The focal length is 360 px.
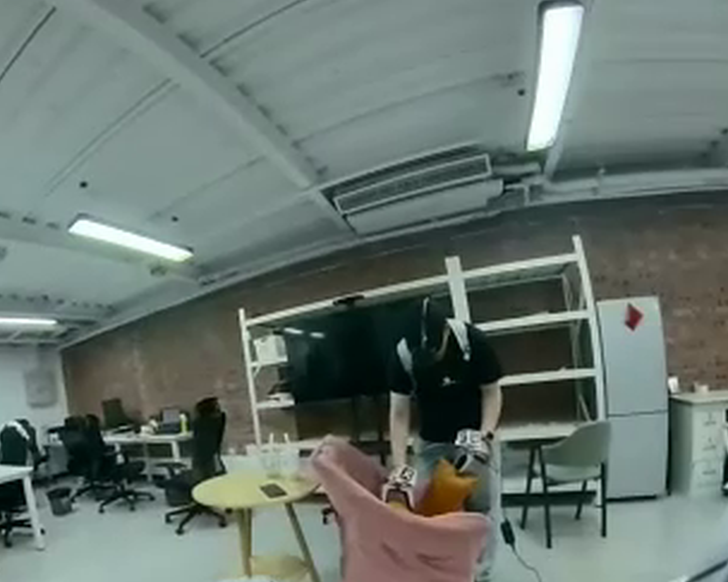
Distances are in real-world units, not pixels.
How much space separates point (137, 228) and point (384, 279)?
7.768ft

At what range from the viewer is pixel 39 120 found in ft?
4.911

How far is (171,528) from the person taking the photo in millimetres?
2247

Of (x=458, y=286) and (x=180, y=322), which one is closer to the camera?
(x=458, y=286)

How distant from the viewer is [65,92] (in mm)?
1452

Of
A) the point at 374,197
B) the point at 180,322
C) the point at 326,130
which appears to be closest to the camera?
the point at 326,130

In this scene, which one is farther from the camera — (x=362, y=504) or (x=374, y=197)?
(x=374, y=197)

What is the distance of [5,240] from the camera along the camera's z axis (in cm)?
207.1

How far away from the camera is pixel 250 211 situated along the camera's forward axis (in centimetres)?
331.0

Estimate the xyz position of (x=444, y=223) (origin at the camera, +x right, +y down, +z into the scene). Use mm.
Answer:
(742, -623, 3627)

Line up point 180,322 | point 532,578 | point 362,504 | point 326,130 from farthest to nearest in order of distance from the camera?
point 180,322 → point 326,130 → point 532,578 → point 362,504

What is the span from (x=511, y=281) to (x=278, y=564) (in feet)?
9.136

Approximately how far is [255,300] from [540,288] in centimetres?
279.0

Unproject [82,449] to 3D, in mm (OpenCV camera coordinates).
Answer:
(-3019, 1615, 2839)

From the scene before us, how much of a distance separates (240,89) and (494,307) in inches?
99.53

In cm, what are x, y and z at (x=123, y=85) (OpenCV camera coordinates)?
(-111.8, -118.5, 161.2)

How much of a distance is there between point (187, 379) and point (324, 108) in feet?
11.112

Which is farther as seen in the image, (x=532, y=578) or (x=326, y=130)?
(x=326, y=130)

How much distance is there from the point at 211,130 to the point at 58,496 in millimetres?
3919

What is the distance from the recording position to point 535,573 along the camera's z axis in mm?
1622

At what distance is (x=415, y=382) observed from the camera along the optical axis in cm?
173.1

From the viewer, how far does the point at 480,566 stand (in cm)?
147.8

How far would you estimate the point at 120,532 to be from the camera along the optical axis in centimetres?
207.3
